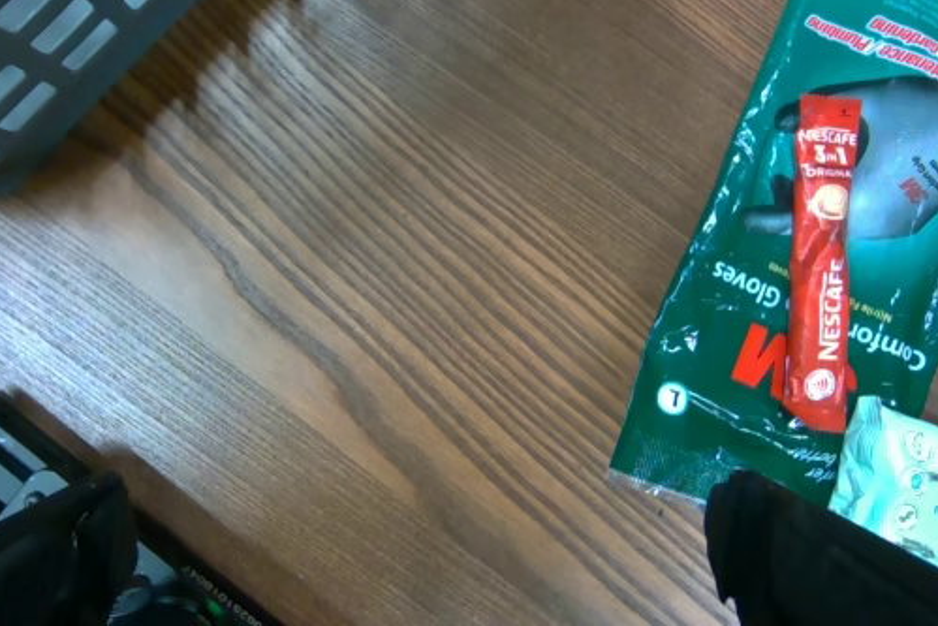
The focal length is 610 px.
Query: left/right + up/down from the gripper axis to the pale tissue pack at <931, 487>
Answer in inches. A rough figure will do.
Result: 9 inches to the right, 5 inches down.
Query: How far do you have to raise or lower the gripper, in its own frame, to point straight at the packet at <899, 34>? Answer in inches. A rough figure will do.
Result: 2 inches up.
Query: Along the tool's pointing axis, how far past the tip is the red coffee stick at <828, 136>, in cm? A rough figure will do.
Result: Approx. 21 centimeters.
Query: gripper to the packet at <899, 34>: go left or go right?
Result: Right.
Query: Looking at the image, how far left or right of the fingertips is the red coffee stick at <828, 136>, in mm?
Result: 185 millimeters to the right.
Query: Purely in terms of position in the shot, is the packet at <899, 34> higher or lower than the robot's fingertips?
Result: Higher.
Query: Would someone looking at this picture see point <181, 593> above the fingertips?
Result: No.
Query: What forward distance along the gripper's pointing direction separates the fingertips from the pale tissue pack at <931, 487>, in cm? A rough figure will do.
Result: Approx. 13 centimeters.
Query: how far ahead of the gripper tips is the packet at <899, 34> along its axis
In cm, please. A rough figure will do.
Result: Approx. 24 centimeters.
